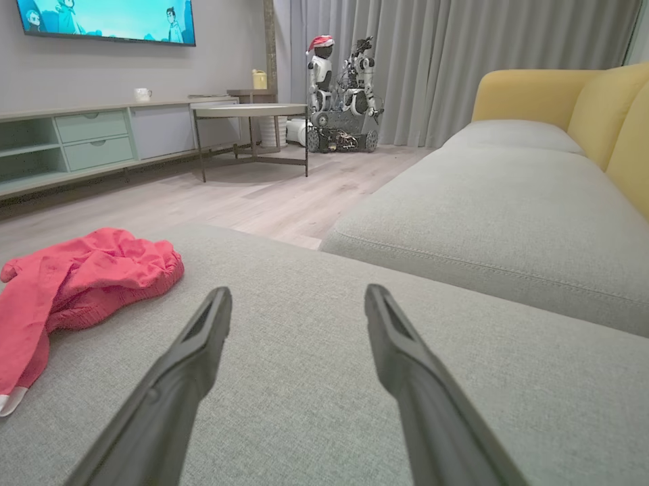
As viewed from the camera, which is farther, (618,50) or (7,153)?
(618,50)

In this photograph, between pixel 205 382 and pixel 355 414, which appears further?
pixel 355 414

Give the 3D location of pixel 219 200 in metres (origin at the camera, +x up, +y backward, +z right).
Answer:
(0.246, -1.892, -0.603)

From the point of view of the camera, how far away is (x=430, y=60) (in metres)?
3.341

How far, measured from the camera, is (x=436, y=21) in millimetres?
3219

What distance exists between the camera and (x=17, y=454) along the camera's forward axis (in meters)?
0.173

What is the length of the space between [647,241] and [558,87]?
214.9 cm

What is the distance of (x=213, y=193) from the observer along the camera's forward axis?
6.637 ft

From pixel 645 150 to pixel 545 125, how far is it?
1.401 m

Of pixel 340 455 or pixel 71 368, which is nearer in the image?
pixel 340 455

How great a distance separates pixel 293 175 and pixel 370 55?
1585 mm

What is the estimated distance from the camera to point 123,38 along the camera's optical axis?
2091mm

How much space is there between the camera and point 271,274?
0.376 meters

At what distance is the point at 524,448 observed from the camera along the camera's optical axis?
186 mm

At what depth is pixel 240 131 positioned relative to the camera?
293.3cm

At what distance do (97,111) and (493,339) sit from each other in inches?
88.40

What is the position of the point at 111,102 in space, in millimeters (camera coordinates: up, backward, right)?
(936, -2140, -1403)
